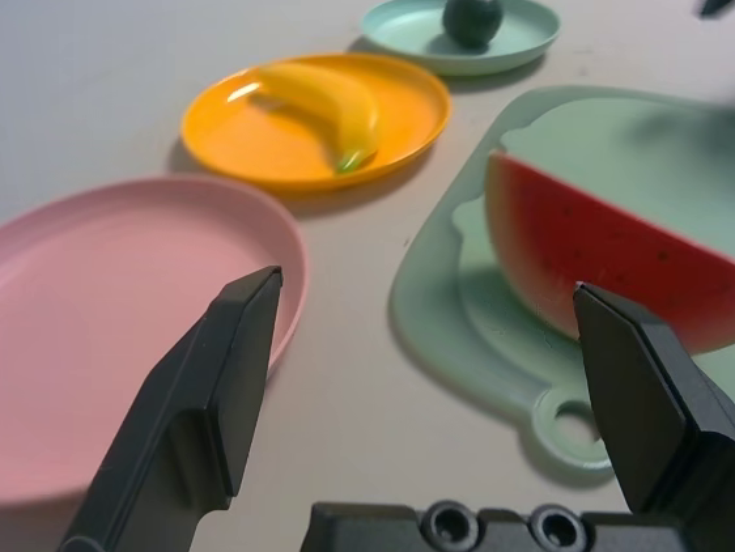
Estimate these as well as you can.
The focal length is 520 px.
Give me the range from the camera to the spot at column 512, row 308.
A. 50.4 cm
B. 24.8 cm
B. 24.8 cm
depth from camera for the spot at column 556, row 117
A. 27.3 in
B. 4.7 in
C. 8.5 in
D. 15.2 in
D. 15.2 in
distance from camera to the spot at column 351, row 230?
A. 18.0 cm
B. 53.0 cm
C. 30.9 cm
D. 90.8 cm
C. 30.9 cm
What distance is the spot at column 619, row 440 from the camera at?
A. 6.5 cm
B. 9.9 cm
B. 9.9 cm
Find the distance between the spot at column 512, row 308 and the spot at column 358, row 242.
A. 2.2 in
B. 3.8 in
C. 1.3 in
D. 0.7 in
B. 3.8 in
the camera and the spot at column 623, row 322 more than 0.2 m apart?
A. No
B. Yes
A. No
